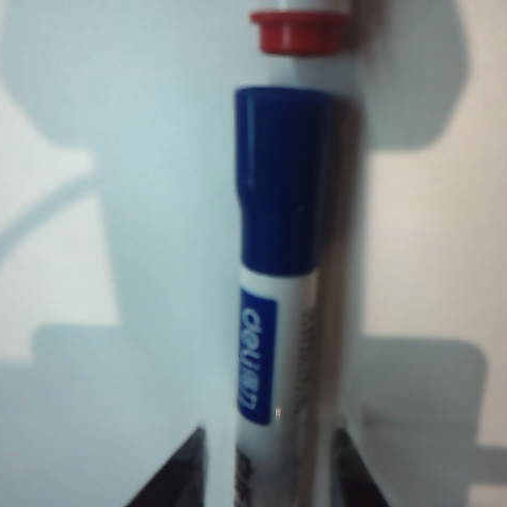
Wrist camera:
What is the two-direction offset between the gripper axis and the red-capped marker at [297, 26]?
right by 0.6 cm, up by 7.4 cm
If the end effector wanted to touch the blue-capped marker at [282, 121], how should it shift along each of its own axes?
right by 0.4 cm, up by 6.1 cm, forward by 1.1 cm
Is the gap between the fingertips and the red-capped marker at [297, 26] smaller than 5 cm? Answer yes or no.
no
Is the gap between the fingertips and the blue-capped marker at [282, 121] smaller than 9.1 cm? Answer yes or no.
yes
